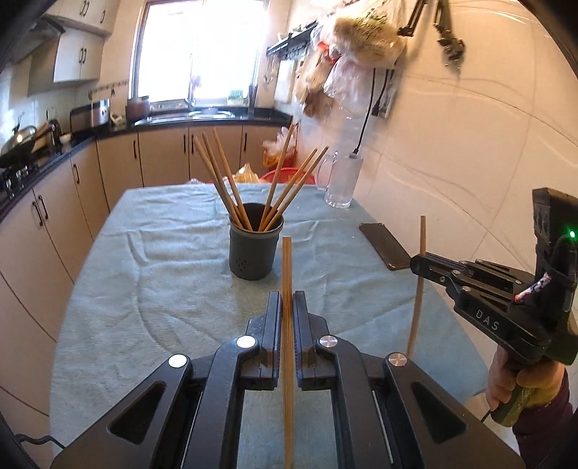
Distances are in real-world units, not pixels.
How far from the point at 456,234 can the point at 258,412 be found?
56.6 centimetres

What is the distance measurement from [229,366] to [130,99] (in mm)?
2002

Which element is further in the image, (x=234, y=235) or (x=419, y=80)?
(x=419, y=80)

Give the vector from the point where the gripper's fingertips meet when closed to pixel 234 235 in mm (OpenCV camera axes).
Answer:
(-74, -43, 179)

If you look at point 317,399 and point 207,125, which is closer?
point 317,399

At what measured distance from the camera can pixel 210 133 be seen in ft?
4.252

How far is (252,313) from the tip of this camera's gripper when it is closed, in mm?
195

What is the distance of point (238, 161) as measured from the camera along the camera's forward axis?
1.483 m

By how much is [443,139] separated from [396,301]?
44.3 centimetres

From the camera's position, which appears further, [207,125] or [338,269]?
[207,125]

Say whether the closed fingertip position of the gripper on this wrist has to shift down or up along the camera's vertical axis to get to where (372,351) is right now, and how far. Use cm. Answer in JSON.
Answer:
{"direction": "down", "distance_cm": 12.6}

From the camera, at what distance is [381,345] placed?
0.936ft

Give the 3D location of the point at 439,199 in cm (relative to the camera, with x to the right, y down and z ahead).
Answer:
(40.8, -11.0, 48.6)

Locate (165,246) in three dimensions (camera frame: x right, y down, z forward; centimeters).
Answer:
(-23.1, 1.2, 37.7)

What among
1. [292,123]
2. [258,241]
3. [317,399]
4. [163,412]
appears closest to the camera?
[163,412]

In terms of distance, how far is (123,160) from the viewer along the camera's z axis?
1165mm

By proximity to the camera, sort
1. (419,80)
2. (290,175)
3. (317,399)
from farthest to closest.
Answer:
(290,175) > (419,80) > (317,399)

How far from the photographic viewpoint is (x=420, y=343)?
0.950 ft

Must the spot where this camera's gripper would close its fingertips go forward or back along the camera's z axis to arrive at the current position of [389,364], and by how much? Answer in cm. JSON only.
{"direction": "back", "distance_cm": 6.8}

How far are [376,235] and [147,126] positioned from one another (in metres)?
1.478

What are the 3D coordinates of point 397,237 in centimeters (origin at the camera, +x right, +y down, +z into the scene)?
(35.7, -1.0, 65.6)

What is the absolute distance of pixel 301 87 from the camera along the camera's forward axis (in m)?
0.975

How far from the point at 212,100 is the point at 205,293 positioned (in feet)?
6.419

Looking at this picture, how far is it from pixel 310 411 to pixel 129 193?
0.656m

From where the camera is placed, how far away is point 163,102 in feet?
4.852

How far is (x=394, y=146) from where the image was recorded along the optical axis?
61.1cm

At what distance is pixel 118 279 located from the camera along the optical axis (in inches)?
11.45
